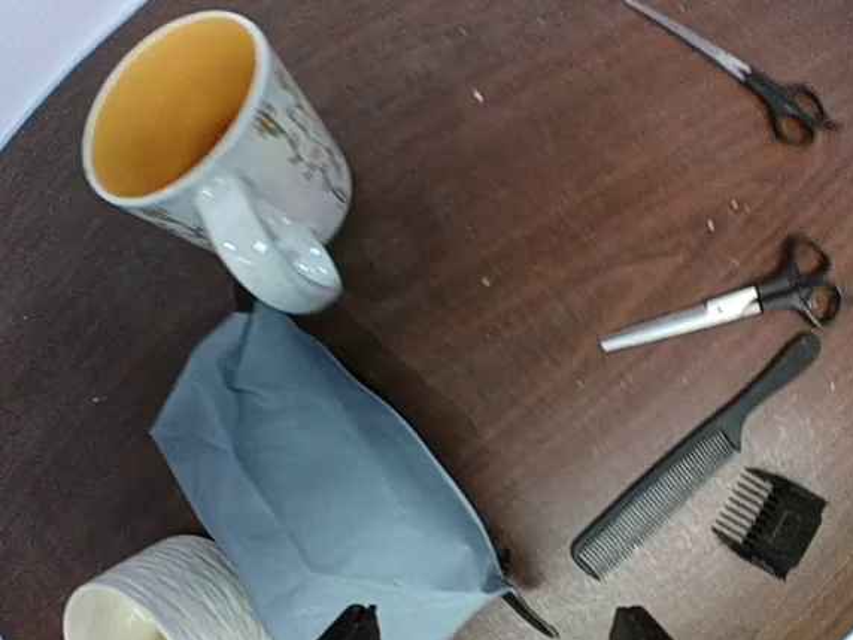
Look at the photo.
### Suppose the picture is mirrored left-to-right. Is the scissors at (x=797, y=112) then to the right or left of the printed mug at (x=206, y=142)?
left

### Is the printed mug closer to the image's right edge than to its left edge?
no

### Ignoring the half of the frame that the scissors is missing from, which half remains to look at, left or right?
right

